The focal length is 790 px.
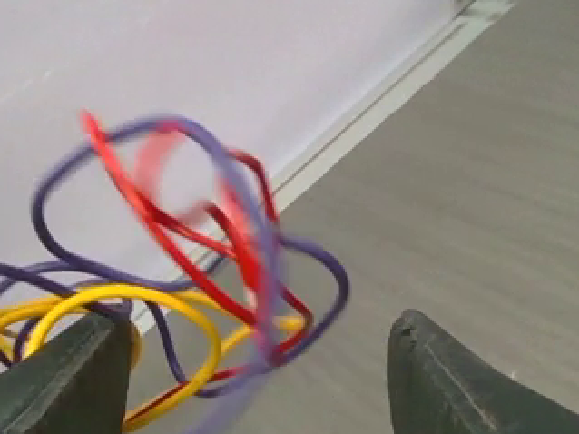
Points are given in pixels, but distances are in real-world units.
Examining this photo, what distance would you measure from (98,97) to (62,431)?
52.9 centimetres

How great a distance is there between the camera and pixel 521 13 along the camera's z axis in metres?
0.713

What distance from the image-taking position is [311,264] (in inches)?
22.71

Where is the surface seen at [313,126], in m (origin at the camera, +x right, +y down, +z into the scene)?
(0.022, -0.086, 0.751)

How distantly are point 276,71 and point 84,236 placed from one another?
0.734ft

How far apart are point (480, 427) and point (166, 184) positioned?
0.595 metres

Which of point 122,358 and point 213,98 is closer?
point 122,358

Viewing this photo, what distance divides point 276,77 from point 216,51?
0.230 ft

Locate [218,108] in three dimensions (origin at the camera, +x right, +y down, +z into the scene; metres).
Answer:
(-0.061, -0.093, 0.675)

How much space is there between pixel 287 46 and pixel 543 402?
630 mm

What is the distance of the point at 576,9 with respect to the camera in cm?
69.1

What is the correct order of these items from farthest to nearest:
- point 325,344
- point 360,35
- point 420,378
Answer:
point 360,35, point 325,344, point 420,378

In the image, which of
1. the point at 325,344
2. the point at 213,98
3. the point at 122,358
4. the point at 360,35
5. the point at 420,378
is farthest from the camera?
the point at 360,35

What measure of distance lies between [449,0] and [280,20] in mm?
220

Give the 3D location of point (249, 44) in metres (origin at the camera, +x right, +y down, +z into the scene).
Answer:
(-0.035, -0.147, 0.674)

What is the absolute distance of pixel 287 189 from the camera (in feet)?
2.162

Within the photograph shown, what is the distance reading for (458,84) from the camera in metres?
0.672

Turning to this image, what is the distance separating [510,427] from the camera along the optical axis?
0.087 metres

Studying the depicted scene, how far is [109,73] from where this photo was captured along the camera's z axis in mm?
600

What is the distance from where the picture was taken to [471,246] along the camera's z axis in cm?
53.4

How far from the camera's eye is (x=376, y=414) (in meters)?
0.463

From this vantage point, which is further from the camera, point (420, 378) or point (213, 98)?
point (213, 98)
